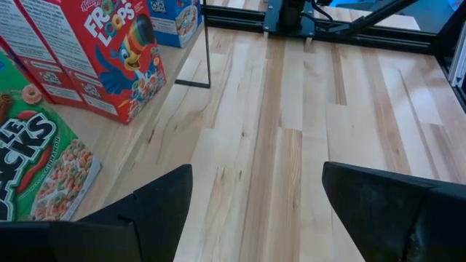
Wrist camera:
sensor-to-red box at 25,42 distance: 178 mm
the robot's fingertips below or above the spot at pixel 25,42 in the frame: Below
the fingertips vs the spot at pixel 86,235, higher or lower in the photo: Higher
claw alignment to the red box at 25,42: Left 171 mm, up 60 mm
